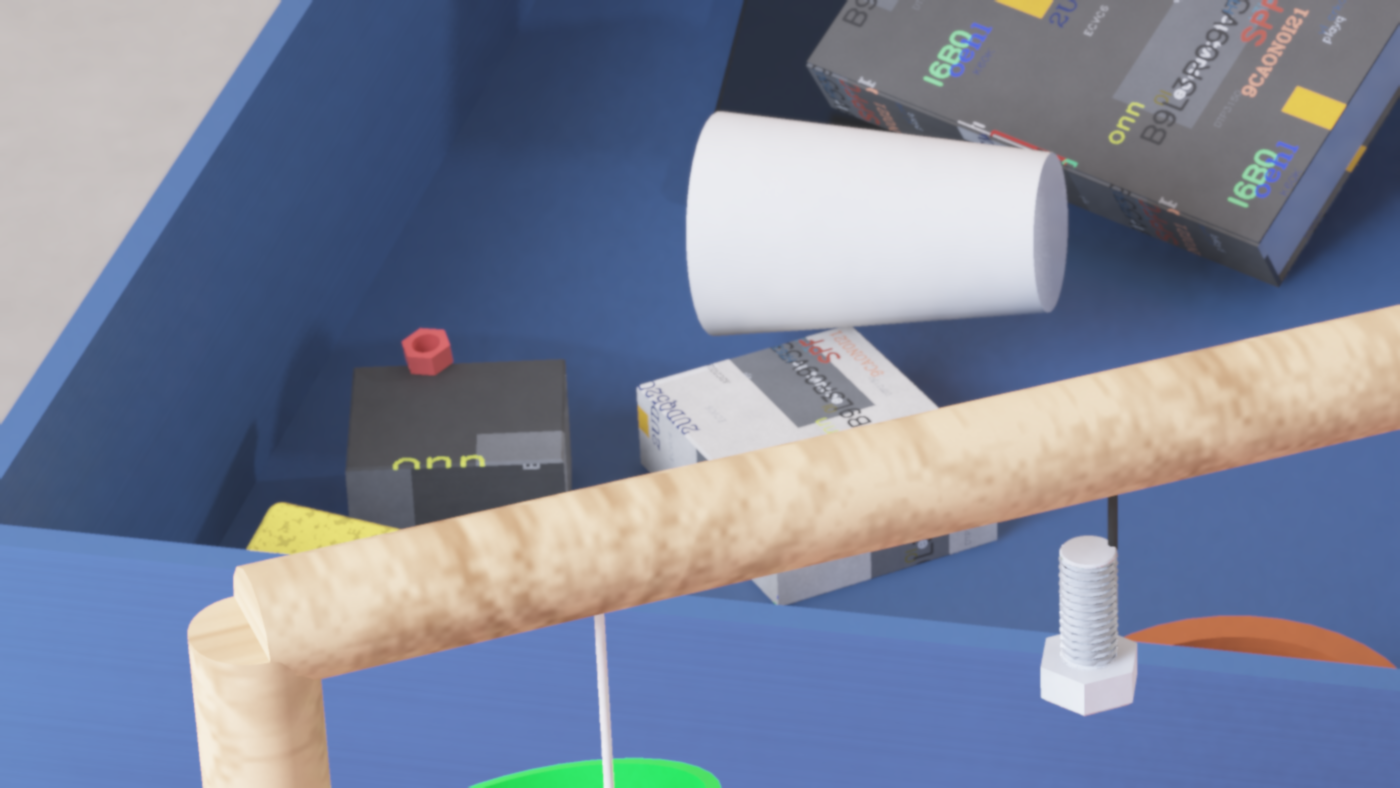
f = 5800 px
(1) Which one is more in the foreground, the box located at <456, 440> or the bolt located at <1088, 634>?
Solution: the bolt
(2) need distance the cup located at <867, 227> to the nut located at <427, 351>
Measure in m.
Solution: 0.13 m
(3) The box located at <456, 440> is how far from the spot at <1240, 718>? Measure in m.
Solution: 0.33 m
(4) Depth estimate for the cup located at <867, 227>, please. Measure in m.
Solution: 1.70 m
(5) Give the depth of the spot at <1133, 702> relative to the camera. Measure in m.
Solution: 1.42 m
(6) How far does the camera sit from the nut located at <427, 351>? Measure in m.
Solution: 1.71 m
